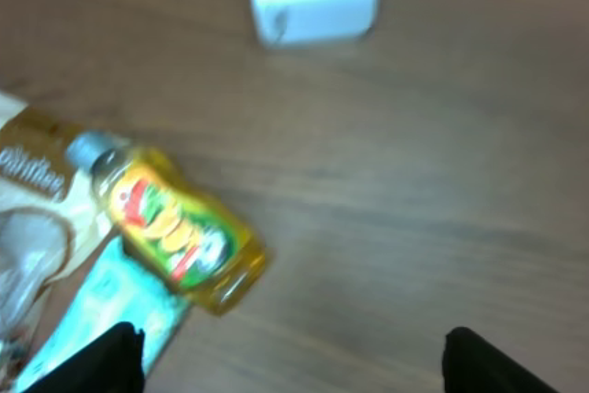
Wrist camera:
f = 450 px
the bottle near (194, 242) len: 0.165 m
the bottle near (194, 242) width: 0.056 m
point-to-point distance the teal packet near (121, 296)–the bottle near (194, 242): 0.068 m
camera-to-bottle near (194, 242) distance: 0.284 m
